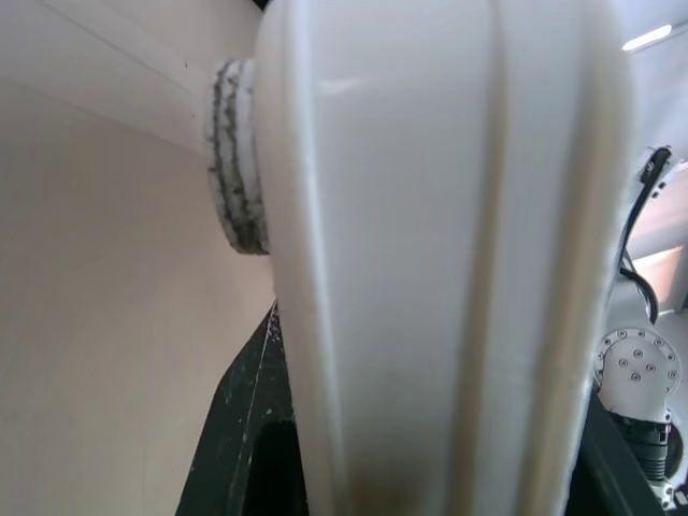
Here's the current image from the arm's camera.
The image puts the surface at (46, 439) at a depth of 0.107 m.
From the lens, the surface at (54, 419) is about 0.110 m away.
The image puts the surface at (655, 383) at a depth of 0.292 m.
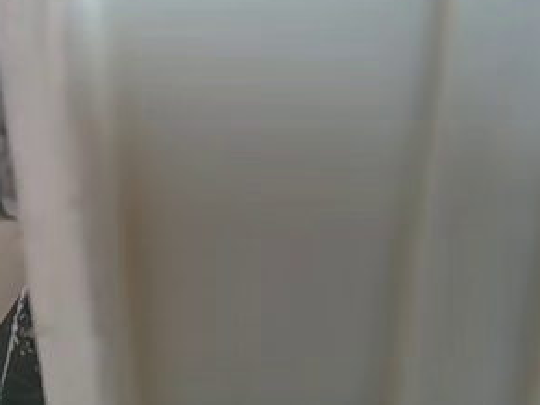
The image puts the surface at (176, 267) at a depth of 0.058 m.
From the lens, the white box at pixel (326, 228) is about 0.059 m away.
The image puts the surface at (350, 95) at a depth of 0.056 m.
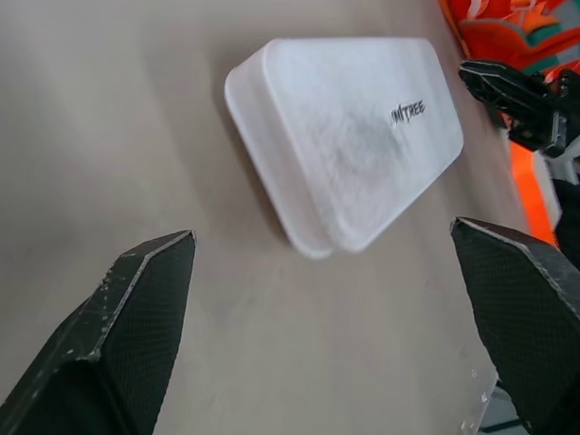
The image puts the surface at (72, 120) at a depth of 0.109 m.
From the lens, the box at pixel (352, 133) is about 0.159 m away.
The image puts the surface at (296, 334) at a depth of 0.153 m.
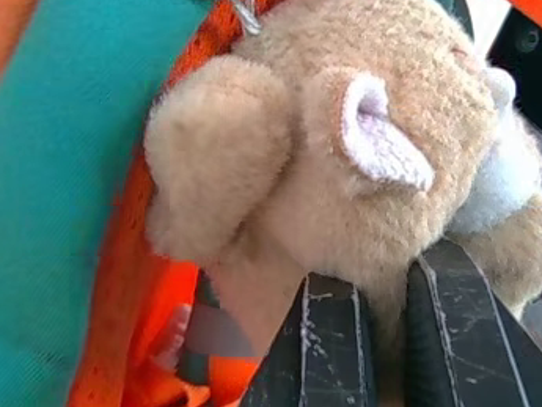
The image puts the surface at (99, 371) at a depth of 0.108 m.
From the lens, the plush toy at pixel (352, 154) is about 0.086 m away.
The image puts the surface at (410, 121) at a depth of 0.086 m.
